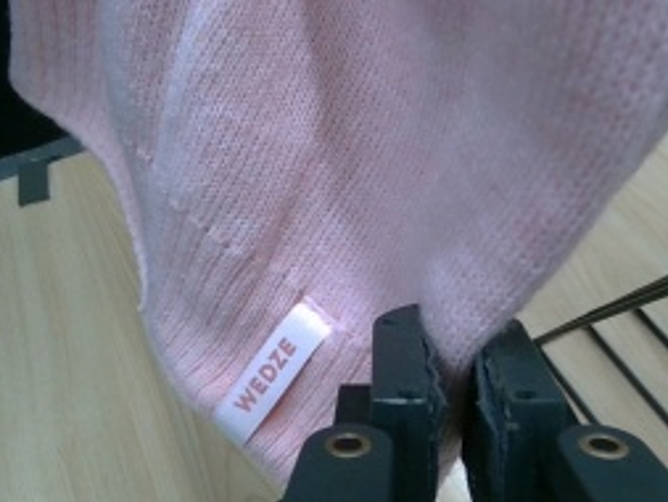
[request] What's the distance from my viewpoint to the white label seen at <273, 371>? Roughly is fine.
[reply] 15 cm
